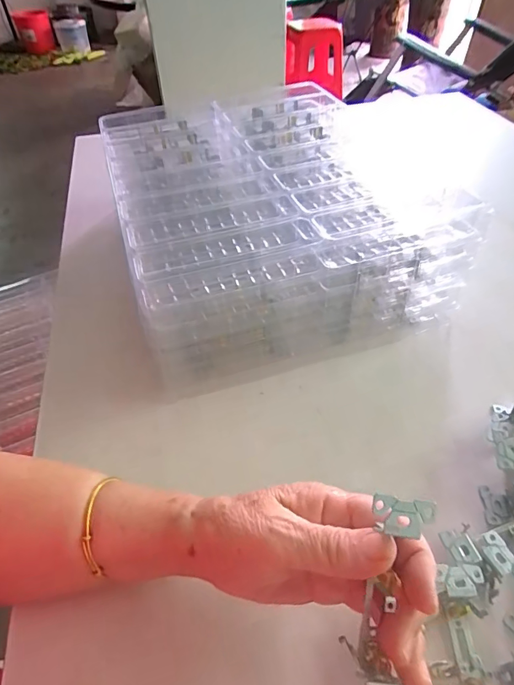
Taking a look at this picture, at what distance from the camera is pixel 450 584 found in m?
0.288

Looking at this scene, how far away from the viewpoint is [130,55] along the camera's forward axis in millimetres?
2238

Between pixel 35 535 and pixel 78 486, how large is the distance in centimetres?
3.9

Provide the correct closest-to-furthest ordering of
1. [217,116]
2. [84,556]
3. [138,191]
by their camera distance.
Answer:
[84,556] < [138,191] < [217,116]

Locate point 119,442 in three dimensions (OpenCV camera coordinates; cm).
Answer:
(-12.7, 9.2, 39.1)

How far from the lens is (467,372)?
455 mm

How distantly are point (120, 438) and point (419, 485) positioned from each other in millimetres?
269

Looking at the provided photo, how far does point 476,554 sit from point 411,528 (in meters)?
0.136

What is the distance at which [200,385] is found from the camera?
0.443 m

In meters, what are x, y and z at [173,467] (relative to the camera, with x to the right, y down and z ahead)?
(-0.075, 0.113, 0.383)

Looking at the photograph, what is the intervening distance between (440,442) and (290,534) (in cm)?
22.3

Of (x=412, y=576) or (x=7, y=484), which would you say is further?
(x=7, y=484)

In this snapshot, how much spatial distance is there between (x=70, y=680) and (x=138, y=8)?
2.764 m

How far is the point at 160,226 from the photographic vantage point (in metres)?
0.463

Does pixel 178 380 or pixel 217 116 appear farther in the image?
pixel 217 116

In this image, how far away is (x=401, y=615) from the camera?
0.212 meters

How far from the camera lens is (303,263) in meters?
0.407

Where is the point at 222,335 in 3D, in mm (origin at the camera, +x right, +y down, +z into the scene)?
(-33, -7, 411)

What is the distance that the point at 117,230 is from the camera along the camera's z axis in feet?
2.282

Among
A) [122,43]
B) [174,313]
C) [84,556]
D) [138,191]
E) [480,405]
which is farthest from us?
[122,43]

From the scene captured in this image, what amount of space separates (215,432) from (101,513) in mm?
139

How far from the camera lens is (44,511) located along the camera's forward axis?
0.287m
